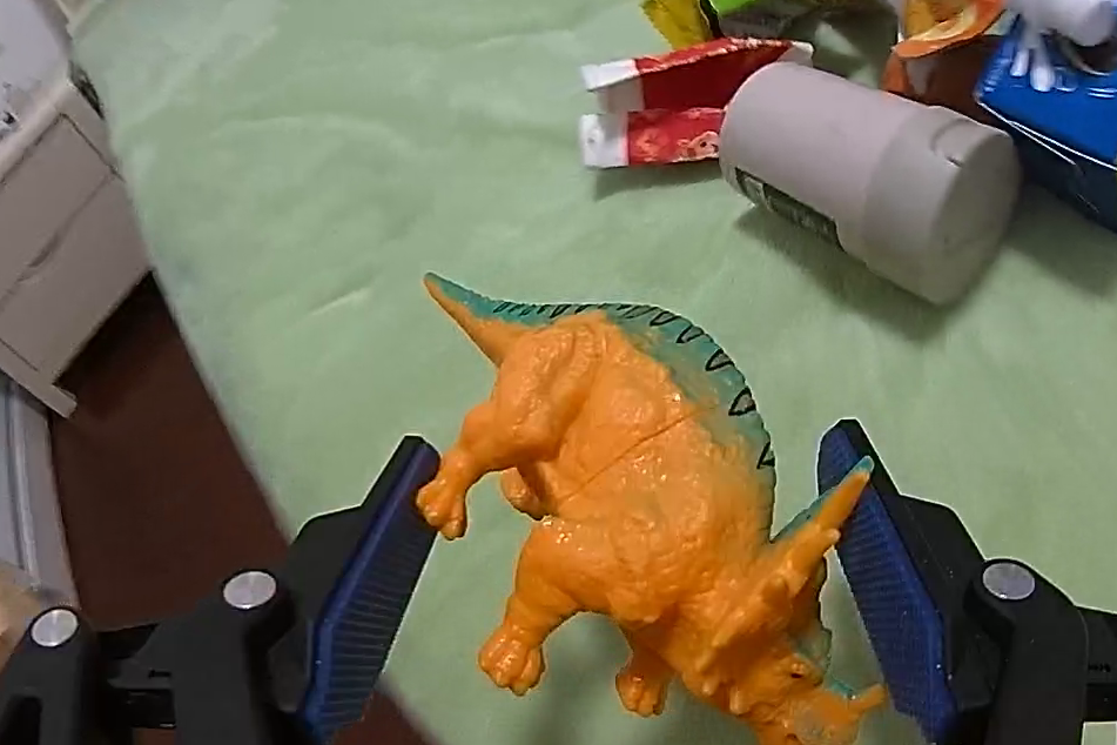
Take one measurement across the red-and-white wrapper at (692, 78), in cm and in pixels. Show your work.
Real size: about 7.9 cm
Edges: (595, 98), (811, 55)
Apparent size = sqrt((811 - 595)^2 + (98 - 55)^2) = 220 px
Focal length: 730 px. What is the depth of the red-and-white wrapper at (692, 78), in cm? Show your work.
Distance = focal length * real size / apparent size = 730 * 7.9 / 220 = 26.2 cm
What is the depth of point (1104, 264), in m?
0.17
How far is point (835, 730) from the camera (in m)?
0.09
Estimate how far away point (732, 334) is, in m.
0.21
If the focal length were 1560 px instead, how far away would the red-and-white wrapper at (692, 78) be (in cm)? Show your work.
Distance = focal length * real size / apparent size = 1560 * 7.9 / 220 = 56.0 cm
